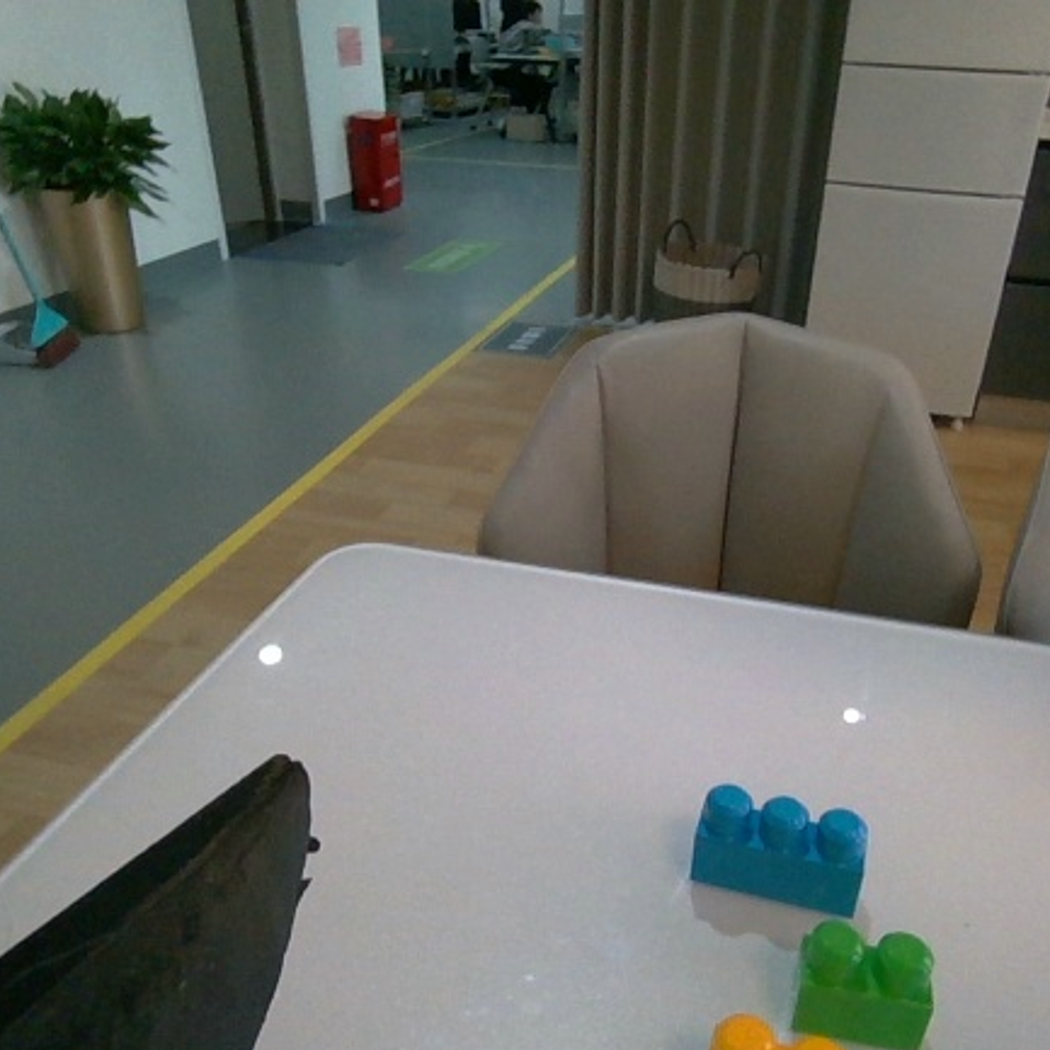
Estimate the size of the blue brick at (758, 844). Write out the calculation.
Real size ≈ 9.2 cm
Edges: (696, 831), (862, 866)
Size in the image = sqrt((862 - 696)^2 + (866 - 831)^2) = 170 px
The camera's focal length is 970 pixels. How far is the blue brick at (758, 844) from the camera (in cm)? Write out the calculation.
Distance = focal length * real size / size in the image = 970 * 9.2 / 170 = 52.5 cm
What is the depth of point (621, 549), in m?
0.98
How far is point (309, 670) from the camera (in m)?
0.76
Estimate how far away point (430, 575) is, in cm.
88.2
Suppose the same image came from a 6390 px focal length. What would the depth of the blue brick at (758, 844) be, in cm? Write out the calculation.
Distance = focal length * real size / size in the image = 6390 * 9.2 / 170 = 345.8 cm
